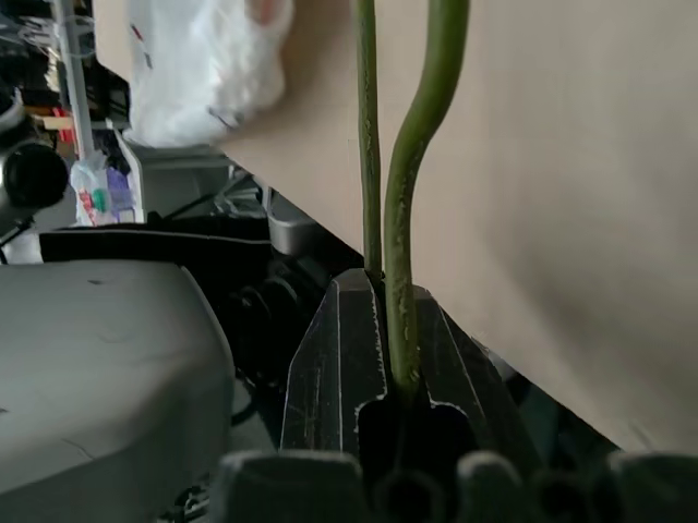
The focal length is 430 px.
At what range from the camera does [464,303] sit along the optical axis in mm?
136

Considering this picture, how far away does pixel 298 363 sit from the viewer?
66 millimetres

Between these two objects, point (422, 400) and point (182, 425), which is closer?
point (422, 400)

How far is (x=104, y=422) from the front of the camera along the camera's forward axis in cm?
21.4

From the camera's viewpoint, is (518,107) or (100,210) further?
(100,210)

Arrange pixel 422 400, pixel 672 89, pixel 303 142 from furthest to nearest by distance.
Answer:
pixel 303 142 → pixel 672 89 → pixel 422 400

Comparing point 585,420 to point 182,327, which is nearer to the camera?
point 585,420

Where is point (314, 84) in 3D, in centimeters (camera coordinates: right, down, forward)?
(-1.2, -7.3, 17.8)

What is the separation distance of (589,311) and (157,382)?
0.213 m

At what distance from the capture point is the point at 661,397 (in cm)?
9.5

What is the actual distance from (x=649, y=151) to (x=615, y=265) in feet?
0.083

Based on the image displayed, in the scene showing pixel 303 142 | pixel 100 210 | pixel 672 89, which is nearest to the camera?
pixel 672 89

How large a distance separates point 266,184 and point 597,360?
0.575 ft

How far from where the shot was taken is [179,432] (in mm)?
244

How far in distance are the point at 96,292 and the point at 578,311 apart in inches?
10.56

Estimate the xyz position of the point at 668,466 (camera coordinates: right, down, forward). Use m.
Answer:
(0.035, 0.023, 0.047)

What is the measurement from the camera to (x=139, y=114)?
0.372 meters

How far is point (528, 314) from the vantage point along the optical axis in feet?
0.387

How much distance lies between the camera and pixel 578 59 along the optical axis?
0.096 meters

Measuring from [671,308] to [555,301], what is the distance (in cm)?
2.5

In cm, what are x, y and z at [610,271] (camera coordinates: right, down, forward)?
(6.1, 0.3, 9.9)

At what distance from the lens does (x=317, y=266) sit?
36.3cm

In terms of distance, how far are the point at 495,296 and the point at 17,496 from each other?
22.6 cm
